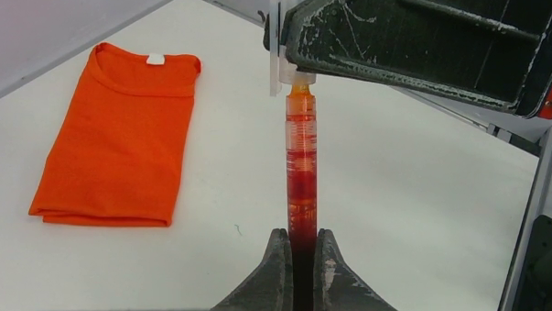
1. How broad is the orange shirt? Use a full sentence.
Edge to edge, the orange shirt spans 6.0 inches.
